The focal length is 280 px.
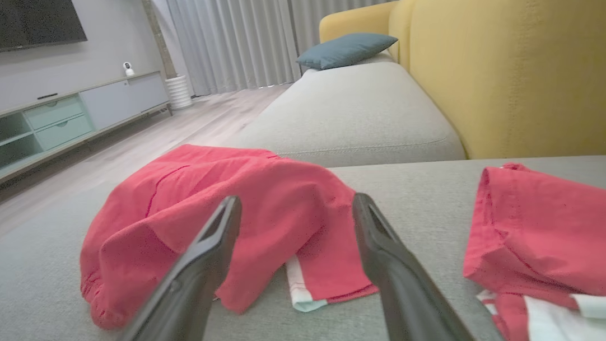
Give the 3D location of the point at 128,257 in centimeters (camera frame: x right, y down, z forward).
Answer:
(-12.1, 6.0, 18.3)

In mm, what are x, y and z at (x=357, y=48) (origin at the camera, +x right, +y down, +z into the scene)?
(301, -682, 1578)

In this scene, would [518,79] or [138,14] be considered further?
[138,14]

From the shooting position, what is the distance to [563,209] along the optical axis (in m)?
0.19

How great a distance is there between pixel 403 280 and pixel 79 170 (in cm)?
239.3

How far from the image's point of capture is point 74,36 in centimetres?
229.8

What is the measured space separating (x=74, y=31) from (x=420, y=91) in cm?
292.0

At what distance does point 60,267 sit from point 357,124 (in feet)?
1.83

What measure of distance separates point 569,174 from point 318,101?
0.61m

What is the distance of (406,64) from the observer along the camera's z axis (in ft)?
4.88

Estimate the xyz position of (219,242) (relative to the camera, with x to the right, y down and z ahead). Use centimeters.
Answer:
(-2.6, 2.2, 8.3)

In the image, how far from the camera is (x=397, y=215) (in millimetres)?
269

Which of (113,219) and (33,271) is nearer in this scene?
(113,219)

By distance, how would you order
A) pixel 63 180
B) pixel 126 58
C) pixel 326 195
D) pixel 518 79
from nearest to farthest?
pixel 326 195, pixel 518 79, pixel 63 180, pixel 126 58

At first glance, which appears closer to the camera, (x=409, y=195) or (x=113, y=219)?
(x=113, y=219)

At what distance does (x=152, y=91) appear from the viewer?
279.0 cm

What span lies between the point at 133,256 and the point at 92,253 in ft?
0.22

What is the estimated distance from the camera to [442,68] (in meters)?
0.76

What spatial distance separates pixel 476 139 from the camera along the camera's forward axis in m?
0.54

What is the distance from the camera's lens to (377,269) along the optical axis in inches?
3.21

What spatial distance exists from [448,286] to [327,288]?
0.08 meters

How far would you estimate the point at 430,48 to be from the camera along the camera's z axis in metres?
0.90

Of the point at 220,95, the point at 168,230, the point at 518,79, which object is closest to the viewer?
the point at 168,230
